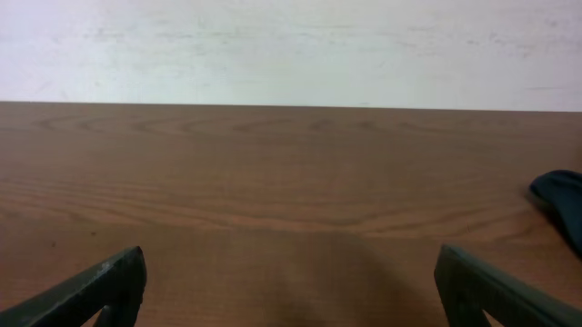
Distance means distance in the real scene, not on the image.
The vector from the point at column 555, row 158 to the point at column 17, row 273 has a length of 69.1 centimeters.
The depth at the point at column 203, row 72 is 58.8 centimeters.
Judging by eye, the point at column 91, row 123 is 55.9 centimeters from the camera.
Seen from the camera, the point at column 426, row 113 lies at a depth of 57.4 centimeters.
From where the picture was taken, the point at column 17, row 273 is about 28.4 centimeters away.
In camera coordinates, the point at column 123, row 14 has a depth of 54.4 centimeters.
